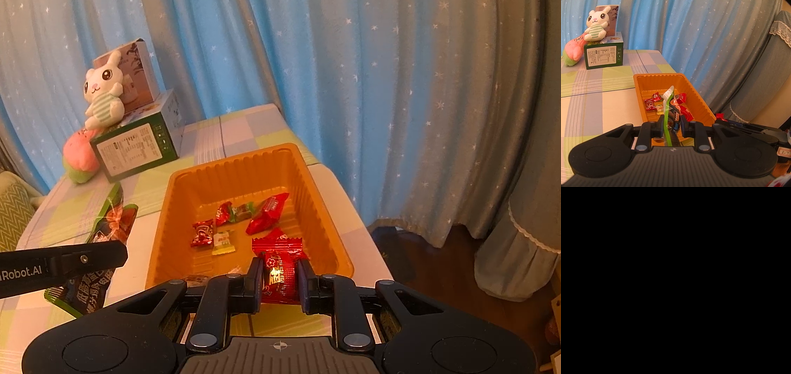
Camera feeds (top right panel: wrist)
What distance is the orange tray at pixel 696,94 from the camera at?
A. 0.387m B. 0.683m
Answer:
A.
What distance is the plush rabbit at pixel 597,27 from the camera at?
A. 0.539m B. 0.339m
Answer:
B.
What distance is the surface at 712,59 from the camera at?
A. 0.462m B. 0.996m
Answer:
B.
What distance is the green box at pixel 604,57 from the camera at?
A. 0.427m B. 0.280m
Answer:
A.
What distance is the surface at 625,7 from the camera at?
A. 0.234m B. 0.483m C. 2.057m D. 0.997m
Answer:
B.
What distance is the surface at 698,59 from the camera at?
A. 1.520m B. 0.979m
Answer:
B.
